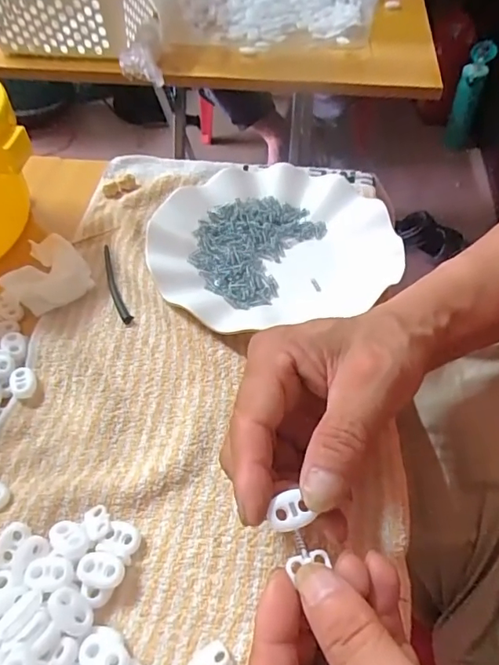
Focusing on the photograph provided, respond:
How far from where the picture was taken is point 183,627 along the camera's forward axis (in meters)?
0.238

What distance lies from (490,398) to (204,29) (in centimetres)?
65.8

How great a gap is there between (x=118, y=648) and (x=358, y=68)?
25.17 inches

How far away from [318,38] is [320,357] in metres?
0.606

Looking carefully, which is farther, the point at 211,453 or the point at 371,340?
the point at 211,453

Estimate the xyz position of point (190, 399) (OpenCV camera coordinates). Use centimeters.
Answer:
(-3.7, 4.2, 31.6)

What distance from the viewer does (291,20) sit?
0.707 metres

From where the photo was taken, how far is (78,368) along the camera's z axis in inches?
12.80

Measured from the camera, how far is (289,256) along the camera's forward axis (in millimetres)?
392

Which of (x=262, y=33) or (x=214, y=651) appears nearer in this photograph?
(x=214, y=651)

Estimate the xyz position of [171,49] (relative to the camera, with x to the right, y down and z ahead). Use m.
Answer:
(-0.096, -0.349, 0.628)

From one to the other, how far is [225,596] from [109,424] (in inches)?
4.61

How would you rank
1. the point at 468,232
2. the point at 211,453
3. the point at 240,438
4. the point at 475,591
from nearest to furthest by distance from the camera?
the point at 240,438, the point at 211,453, the point at 475,591, the point at 468,232

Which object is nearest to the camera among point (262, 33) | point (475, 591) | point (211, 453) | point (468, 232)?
point (211, 453)

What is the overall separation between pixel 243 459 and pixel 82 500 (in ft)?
0.360

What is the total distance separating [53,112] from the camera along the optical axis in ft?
4.555

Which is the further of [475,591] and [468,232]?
[468,232]

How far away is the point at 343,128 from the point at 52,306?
1164mm

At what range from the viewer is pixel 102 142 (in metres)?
1.520

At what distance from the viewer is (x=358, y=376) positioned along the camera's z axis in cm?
22.1

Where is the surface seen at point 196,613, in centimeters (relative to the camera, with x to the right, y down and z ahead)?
(-2.5, 13.3, 24.2)

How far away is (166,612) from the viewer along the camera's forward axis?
24.2cm

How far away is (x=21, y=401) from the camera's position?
31.3 cm
